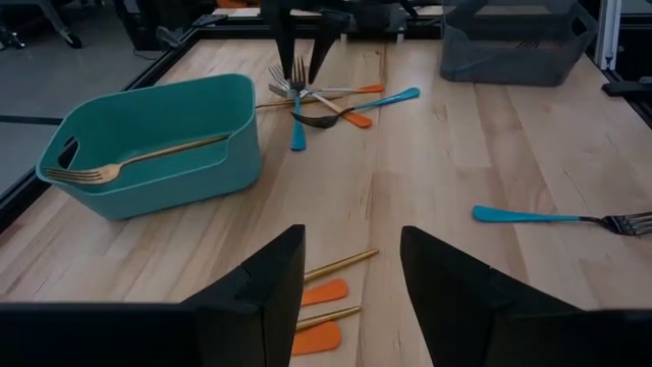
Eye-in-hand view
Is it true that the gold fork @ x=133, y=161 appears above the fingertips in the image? yes
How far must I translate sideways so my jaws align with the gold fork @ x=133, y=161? 0.217 meters to the left
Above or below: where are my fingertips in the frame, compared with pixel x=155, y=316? above
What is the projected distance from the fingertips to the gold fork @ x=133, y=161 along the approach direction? 0.239 meters
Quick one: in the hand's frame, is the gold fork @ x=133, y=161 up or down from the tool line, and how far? 0.038 meters down
